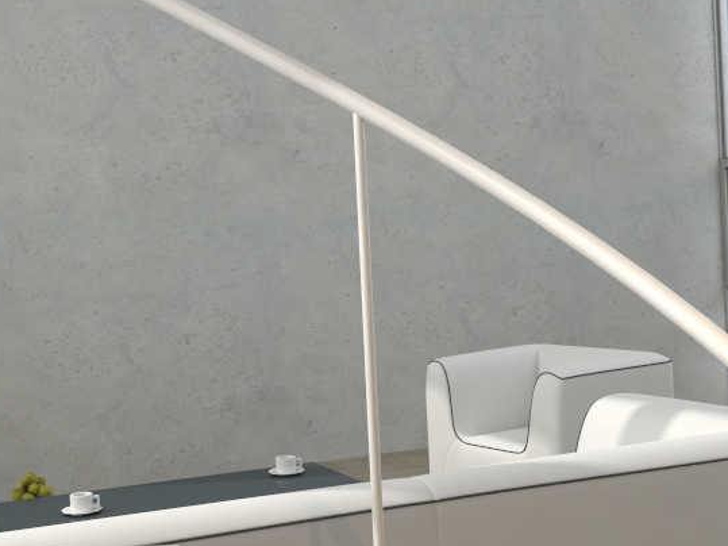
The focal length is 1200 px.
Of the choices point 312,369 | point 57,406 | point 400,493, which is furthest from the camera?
point 312,369

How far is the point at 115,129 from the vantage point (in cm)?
614

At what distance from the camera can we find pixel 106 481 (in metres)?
6.15

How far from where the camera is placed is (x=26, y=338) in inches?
234

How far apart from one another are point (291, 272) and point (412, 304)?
0.78m

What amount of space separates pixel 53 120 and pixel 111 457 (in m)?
1.76

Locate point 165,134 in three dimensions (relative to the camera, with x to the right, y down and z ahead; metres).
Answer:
(-1.05, -0.73, 6.26)

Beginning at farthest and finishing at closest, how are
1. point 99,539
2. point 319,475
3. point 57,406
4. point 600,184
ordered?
point 600,184, point 57,406, point 319,475, point 99,539

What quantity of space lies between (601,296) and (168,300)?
278cm

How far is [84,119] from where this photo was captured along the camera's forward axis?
6067 millimetres

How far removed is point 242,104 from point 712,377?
3.60 metres

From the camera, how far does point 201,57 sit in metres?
6.34

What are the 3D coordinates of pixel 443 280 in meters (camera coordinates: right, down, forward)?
(0.46, 0.04, 7.01)

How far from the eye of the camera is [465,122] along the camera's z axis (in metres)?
7.06

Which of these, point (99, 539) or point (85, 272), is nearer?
point (99, 539)

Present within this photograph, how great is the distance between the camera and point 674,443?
309 centimetres

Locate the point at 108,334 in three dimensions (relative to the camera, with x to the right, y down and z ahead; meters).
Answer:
(-1.32, 0.32, 6.14)

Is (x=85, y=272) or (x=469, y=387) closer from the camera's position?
(x=469, y=387)

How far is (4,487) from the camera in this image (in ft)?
19.4

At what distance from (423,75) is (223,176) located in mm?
1369

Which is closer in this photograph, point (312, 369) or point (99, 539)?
point (99, 539)

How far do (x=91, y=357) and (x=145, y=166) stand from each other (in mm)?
1030

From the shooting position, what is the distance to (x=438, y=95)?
6977mm
